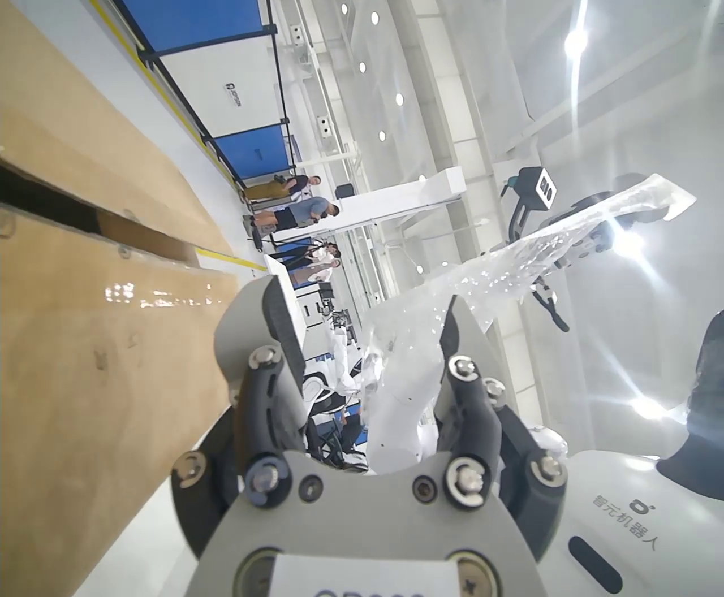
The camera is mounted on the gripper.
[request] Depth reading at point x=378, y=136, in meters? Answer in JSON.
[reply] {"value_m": 6.04}
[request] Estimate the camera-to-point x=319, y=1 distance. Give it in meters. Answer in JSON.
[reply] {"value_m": 4.88}
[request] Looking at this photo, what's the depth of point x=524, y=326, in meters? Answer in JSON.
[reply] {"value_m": 5.51}
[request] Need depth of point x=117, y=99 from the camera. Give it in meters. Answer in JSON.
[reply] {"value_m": 1.56}
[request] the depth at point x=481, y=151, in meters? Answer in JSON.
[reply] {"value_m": 5.19}
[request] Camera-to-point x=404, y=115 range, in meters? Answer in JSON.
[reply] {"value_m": 5.38}
